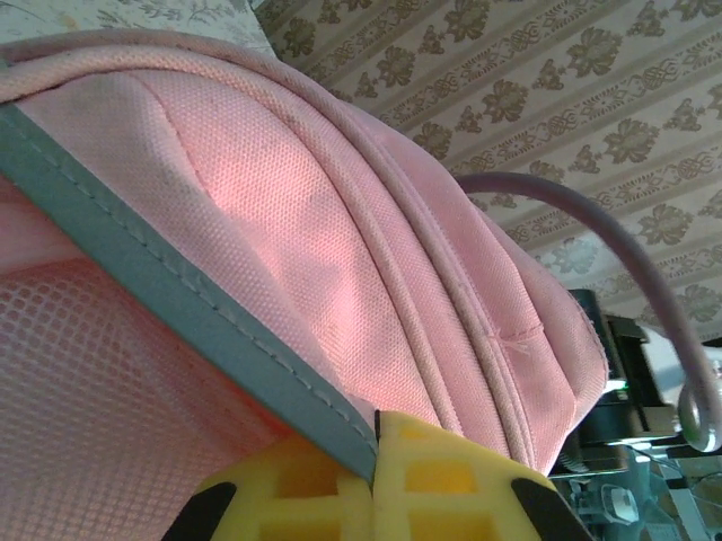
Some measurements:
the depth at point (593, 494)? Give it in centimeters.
129.8 centimeters.
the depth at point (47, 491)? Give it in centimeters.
8.5 centimeters.
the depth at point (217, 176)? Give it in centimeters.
10.2 centimeters.
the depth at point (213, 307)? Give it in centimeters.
6.9 centimeters.
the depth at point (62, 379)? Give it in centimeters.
8.6 centimeters.
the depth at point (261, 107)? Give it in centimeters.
11.5 centimeters.
